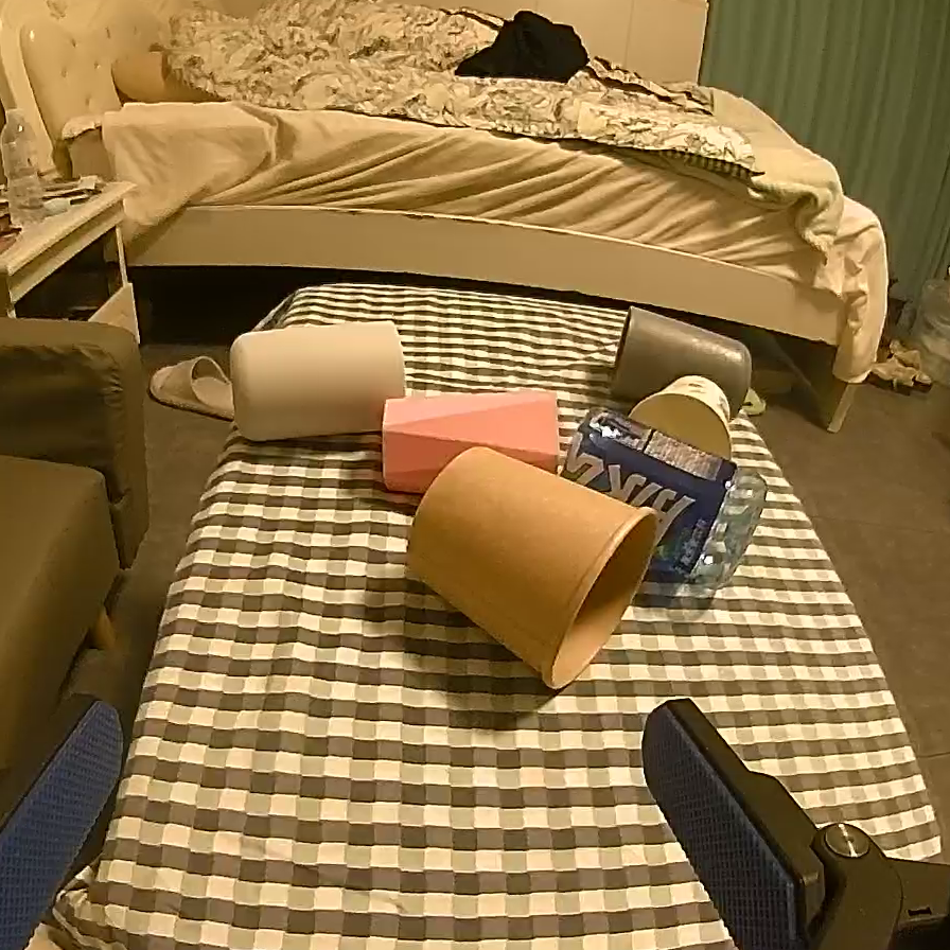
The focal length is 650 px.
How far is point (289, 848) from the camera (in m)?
0.22
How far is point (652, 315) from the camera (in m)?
0.44
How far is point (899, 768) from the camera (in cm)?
24.0
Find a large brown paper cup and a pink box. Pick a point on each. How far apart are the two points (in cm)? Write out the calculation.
Large brown paper cup: pixel (537, 556), depth ≈ 25.1 cm
Pink box: pixel (424, 432), depth ≈ 34.7 cm
Offset across the image ≈ 7.2 cm
Depth offset = 34.7 − 25.1 = 9.6 cm
Total distance = √(offset across the image² + depth offset²) = √(7.2² + 9.6²) = 12.0 cm
